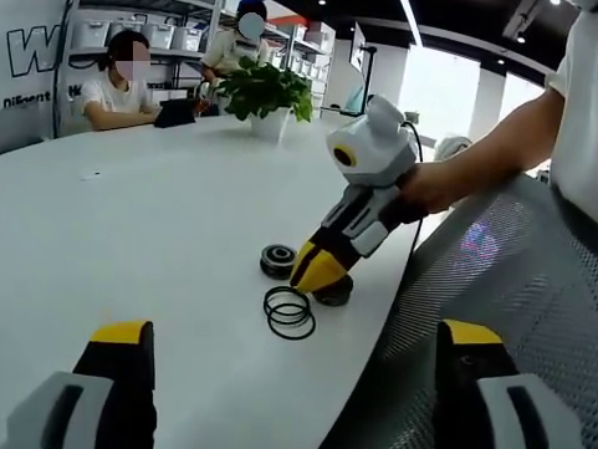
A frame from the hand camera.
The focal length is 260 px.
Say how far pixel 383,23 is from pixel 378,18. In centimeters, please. Best guess: 27.7 cm.
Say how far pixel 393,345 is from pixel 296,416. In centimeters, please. Best guess: 12.5 cm.
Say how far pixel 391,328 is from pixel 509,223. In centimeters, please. Best guess: 16.7 cm.
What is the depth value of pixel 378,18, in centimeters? Its depth is about 373.3 cm.
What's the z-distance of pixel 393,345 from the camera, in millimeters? I'd estimate 231 mm.
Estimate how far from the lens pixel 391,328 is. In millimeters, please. Somewhere near 256 mm.
